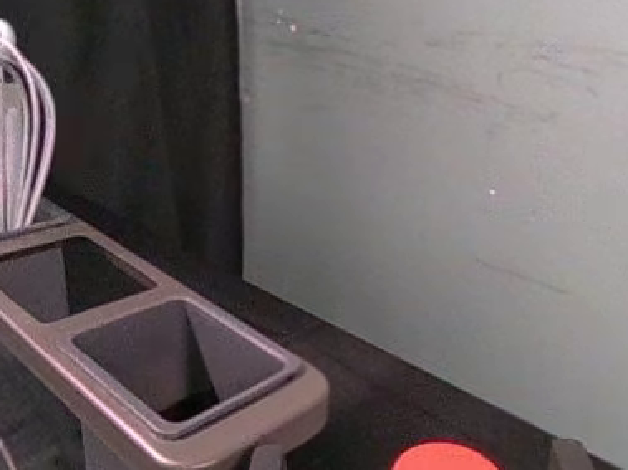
<question>How far does the camera sit from the spot at pixel <408, 350>?</question>
<answer>approximately 89.2 centimetres</answer>
<question>which of the spot at pixel <232, 174> and the spot at pixel <82, 323> does the camera see from farther away</question>
<answer>the spot at pixel <232, 174></answer>
<question>Find the depth of the spot at pixel <285, 315>.</question>
<answer>approximately 54.9 centimetres</answer>
<question>Need to know how much deeper the spot at pixel <327, 214> is than the spot at pixel <322, 437>.</question>
<answer>approximately 50.1 centimetres</answer>
<question>Range to the spot at pixel <196, 182>?</question>
<answer>approximately 97.8 centimetres</answer>
